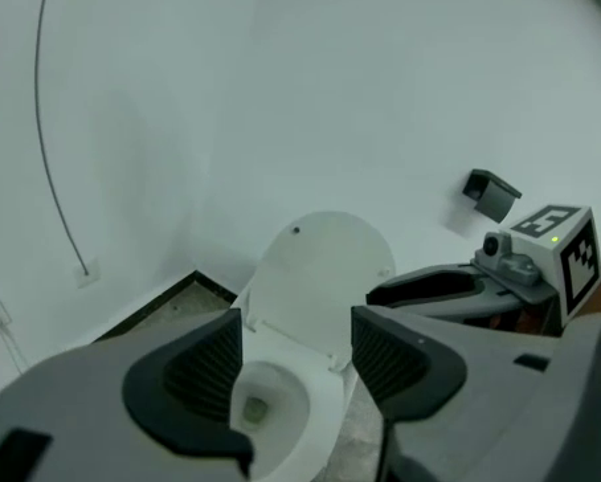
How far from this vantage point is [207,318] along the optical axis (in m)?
0.084

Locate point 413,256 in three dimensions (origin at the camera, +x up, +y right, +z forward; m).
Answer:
(-0.070, 0.454, 0.747)

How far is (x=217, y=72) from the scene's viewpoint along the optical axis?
575mm

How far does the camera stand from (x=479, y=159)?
543 mm

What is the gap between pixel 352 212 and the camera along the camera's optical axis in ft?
2.498

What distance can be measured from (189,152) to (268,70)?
0.473 m

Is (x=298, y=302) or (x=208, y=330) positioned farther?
(x=298, y=302)

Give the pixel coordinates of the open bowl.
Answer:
(273, 408)

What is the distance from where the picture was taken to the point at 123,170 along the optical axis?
18.12 inches

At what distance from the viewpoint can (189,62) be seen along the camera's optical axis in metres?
0.450

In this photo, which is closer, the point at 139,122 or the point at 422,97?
the point at 139,122

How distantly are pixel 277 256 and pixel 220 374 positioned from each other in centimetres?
47.4

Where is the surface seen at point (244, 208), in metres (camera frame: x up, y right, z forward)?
(0.149, -0.264, 0.904)

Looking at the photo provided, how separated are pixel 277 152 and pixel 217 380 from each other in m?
0.810

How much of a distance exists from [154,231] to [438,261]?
1.166 metres

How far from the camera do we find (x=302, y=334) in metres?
0.572

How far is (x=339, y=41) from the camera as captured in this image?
0.526 m
